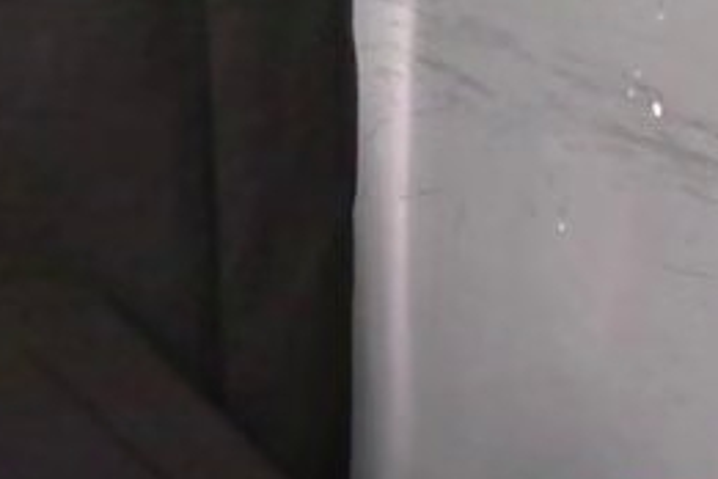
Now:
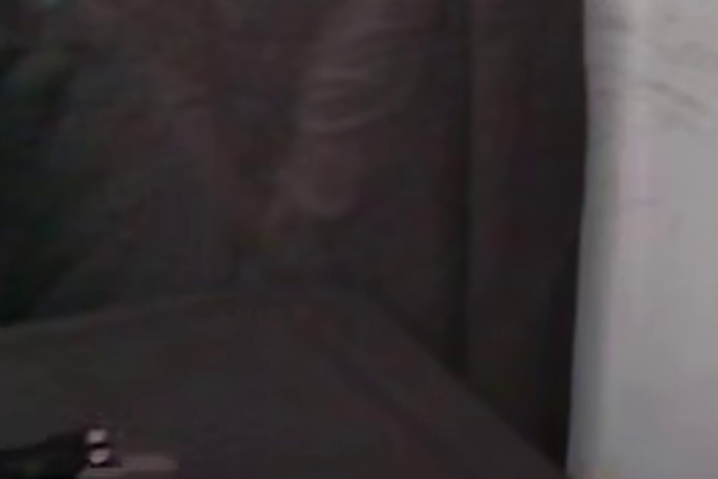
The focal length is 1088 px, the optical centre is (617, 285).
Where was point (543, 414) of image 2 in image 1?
[321, 420]
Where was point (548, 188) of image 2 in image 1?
[315, 175]
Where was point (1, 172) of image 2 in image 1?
out of view
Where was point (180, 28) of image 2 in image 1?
out of view
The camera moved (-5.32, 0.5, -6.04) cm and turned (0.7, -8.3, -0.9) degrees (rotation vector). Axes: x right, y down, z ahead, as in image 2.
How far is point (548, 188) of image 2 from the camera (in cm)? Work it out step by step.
In image 1: (315, 175)
Lens distortion: small
With the camera's turn undone = (315, 175) rotated by (-0.7, 8.3, 0.9) degrees = (481, 188)
Parallax in x = 481 − 548 = -67 px
Pixels from centre = 481 − 617 = -136 px
Depth = (focal length × move right − pixels from centre × move ahead) / parallax = (1088 × (-5.32) − (-136) × (-6.04)) / (-67) = (-5788.16 − 821.44) / (-67) = -6609.6 / (-67) = 98.7 cm
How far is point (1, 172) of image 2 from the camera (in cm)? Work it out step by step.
In image 1: out of view, so can't triangulate
Estimated depth ≈ 75.4 cm
